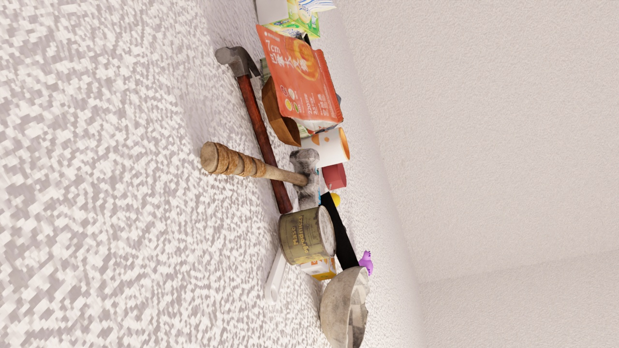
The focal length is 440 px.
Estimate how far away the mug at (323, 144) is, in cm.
105.6
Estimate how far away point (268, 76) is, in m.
0.95
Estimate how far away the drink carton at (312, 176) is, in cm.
96.8
